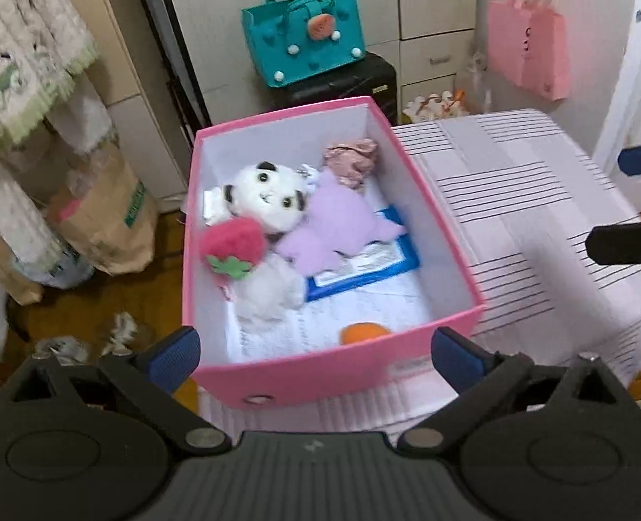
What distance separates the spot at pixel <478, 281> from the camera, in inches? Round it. About 14 inches from the camera.
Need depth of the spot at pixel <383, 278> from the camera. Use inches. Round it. Roughly 15 inches.
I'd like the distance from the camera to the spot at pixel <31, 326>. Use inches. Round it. It's roughly 46 inches from the lens.
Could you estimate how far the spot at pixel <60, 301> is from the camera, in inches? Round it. Approximately 48 inches.
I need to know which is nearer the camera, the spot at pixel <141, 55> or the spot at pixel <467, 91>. Going with the spot at pixel <141, 55>.
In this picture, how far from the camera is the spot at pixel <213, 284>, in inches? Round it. The camera is 13 inches from the spot at pixel <213, 284>.
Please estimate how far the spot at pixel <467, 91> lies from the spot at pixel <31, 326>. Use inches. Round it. roughly 78 inches
